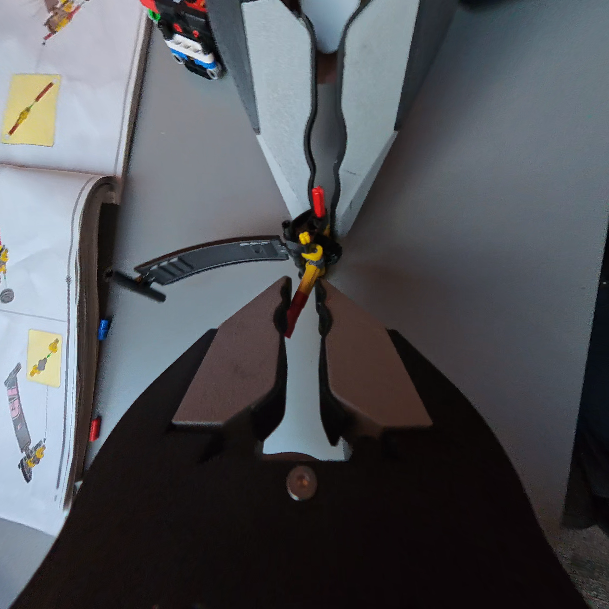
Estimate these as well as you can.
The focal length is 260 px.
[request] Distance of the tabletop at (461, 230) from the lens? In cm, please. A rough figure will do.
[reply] 17 cm
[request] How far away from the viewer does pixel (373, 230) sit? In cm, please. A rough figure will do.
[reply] 17 cm
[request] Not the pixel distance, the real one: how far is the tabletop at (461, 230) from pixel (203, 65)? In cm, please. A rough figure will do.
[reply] 21 cm
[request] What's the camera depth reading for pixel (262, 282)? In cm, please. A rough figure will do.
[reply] 18 cm
